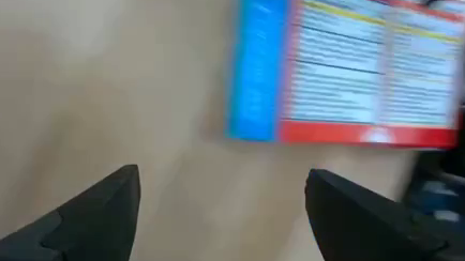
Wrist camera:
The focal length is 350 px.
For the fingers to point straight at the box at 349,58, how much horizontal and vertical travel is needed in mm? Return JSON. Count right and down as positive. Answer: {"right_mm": 68, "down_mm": -26}
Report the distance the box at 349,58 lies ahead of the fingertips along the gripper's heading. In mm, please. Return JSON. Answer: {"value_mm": 75}
